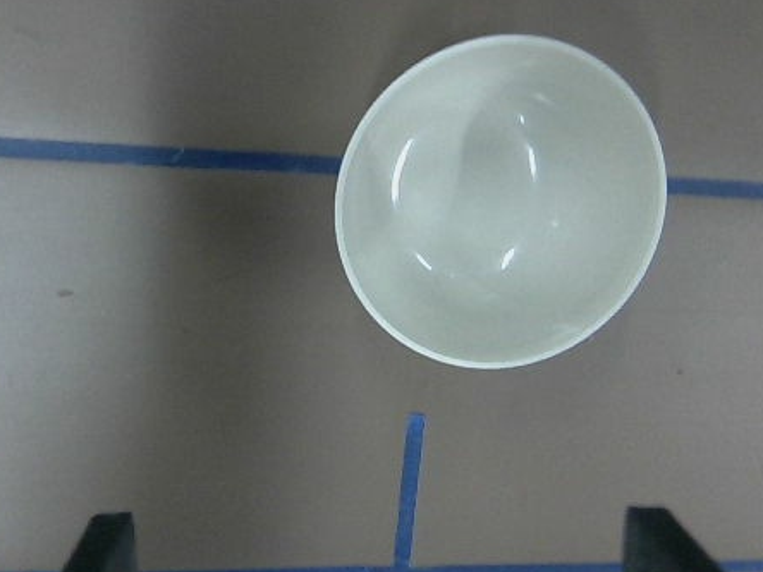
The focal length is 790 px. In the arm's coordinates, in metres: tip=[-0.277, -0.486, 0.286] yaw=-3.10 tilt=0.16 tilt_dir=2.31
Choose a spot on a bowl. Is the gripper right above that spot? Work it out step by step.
Bowl: at (500, 198)
Going straight down, the gripper lands at: (279, 224)
Offset right in the image ≈ 0.126 m
Offset up in the image ≈ 0.013 m
Image right, in the arm's axes = (cos(yaw), sin(yaw)) = (cos(-3.10), sin(-3.10)) = (-0.999, -0.042)
Image up, in the arm's axes = (-sin(yaw), cos(yaw)) = (0.042, -0.999)
Move = offset right × image right + offset up × image up = 0.126 × (-0.999, -0.042) + 0.013 × (0.042, -0.999) = (-0.125, -0.018) m
Target = tip + move = (-0.277, -0.486) + (-0.125, -0.018) = (-0.402, -0.504) m
Distance to move = √((-0.125)² + (-0.018)²) = 0.126 m
Lined up (within 0.02 m)? 0.126 ≥ 0.02, so no
